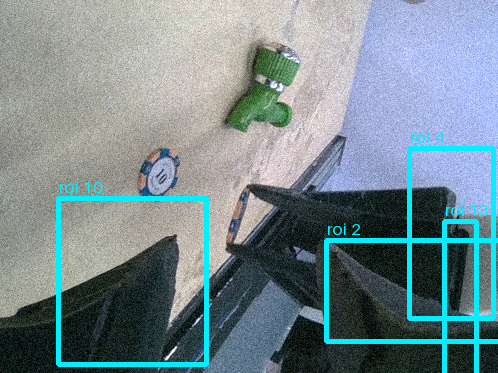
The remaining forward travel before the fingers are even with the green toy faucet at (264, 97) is 182 millimetres.
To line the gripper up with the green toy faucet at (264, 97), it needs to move 8 millimetres right.
